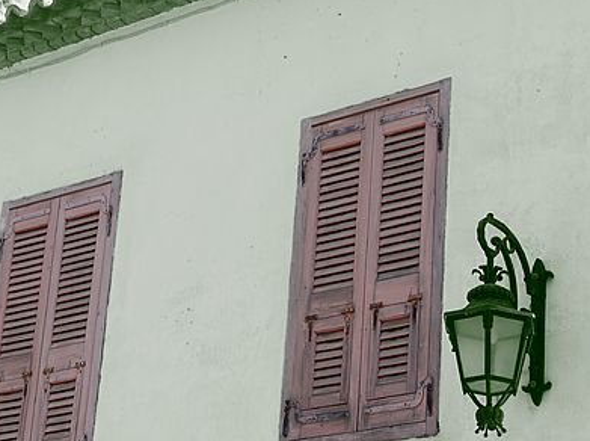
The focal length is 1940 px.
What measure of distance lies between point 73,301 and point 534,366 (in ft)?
9.02

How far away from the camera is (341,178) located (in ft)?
27.8

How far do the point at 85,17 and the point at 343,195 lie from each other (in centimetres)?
210

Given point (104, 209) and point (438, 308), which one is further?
point (104, 209)

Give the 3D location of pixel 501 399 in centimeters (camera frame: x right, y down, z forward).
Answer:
(76, 66, 723)

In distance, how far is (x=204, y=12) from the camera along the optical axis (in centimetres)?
952

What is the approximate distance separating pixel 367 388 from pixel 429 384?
1.03ft

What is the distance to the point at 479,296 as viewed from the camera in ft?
23.4

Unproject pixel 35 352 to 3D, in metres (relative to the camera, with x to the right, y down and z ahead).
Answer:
(-1.25, 0.64, 9.34)

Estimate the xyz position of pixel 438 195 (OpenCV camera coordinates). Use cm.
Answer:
(59, -10, 810)

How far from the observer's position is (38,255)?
9.57m

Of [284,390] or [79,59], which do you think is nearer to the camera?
[284,390]

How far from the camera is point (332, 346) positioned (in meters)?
8.16

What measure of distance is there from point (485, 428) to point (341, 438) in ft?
2.87

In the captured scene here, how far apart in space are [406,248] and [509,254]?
61cm

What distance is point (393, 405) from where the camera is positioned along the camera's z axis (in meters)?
7.85

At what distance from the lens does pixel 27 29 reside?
995cm

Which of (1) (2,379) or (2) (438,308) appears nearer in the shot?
(2) (438,308)

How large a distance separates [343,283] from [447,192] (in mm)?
595

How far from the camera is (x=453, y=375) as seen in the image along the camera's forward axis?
7714 mm

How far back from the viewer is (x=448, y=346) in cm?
775
